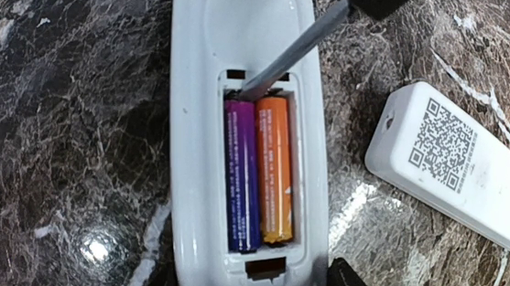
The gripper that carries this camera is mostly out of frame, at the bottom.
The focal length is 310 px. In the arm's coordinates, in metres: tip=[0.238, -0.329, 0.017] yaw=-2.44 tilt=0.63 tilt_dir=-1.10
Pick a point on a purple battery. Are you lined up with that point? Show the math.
Purple battery: at (243, 205)
Going straight down, the gripper lands at: (256, 275)
Offset right in the picture ≈ -0.006 m
Offset up in the picture ≈ 0.026 m
Picture right, in the arm's axes = (cos(yaw), sin(yaw)) = (cos(-2.44), sin(-2.44)) = (-0.764, -0.645)
Picture up, in the arm's axes = (-sin(yaw), cos(yaw)) = (0.645, -0.764)
Move = offset right * picture right + offset up * picture up = -0.006 * (-0.764, -0.645) + 0.026 * (0.645, -0.764) = (0.021, -0.016) m
New position = tip + move = (0.238, -0.329) + (0.021, -0.016) = (0.259, -0.345) m
Length of the move = sqrt(0.021^2 + (-0.016)^2) = 0.026 m
Lined up (within 0.02 m)? 0.026 >= 0.02, so no
